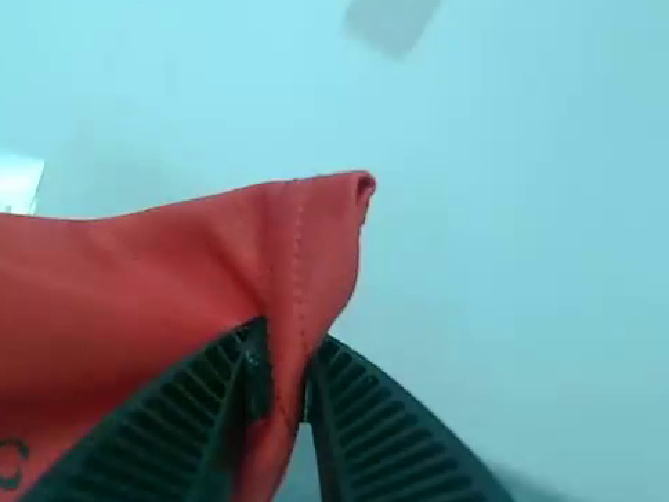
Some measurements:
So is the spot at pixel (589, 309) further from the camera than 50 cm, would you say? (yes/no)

no

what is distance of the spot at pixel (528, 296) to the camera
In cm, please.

39.7

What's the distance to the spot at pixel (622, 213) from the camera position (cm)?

40.5

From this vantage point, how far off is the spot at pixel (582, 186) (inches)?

15.9

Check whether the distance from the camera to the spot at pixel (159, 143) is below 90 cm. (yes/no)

yes

